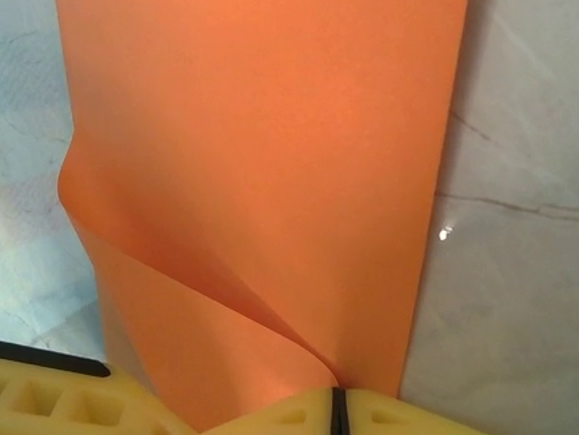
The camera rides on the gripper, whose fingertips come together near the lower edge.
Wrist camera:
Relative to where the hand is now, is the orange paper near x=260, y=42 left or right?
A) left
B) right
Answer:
A
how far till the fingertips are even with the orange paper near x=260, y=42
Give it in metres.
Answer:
0.011 m.
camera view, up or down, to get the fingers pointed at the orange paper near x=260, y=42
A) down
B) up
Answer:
B
